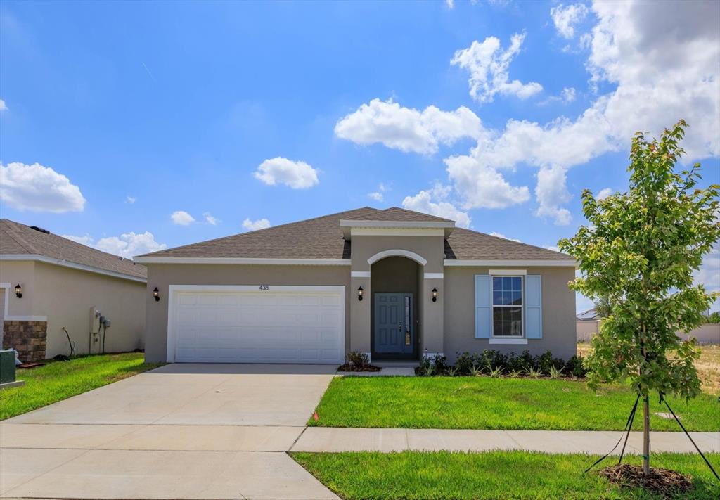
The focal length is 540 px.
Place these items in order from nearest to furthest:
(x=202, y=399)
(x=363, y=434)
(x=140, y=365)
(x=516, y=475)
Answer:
(x=516, y=475), (x=363, y=434), (x=202, y=399), (x=140, y=365)

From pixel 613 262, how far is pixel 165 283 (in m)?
12.8

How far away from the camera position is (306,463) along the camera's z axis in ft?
20.7

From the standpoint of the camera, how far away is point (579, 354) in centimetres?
1850

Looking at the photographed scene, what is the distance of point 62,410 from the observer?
9.45 meters

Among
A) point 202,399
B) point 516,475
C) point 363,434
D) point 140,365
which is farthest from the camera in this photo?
point 140,365

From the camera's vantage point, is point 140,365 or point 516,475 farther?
point 140,365

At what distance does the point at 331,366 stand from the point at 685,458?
9584 millimetres

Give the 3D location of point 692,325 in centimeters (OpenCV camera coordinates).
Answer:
(352, 80, 572)

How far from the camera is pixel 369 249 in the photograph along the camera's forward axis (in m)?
15.1

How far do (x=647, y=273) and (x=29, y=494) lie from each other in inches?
264

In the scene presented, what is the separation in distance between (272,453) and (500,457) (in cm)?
282

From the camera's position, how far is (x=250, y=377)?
1296 cm

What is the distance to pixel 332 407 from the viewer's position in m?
9.39

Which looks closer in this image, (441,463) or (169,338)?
(441,463)

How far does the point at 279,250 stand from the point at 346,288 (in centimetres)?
233

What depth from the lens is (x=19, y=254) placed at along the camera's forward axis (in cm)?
1564

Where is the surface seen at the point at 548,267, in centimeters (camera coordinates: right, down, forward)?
(537, 50, 1537)

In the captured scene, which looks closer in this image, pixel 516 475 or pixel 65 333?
pixel 516 475

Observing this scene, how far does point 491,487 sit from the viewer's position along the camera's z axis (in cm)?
552

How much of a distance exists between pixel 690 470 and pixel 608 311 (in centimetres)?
199

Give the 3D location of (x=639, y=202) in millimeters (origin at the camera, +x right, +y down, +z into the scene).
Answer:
(3078, -527, 5945)

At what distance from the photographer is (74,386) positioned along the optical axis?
11492mm
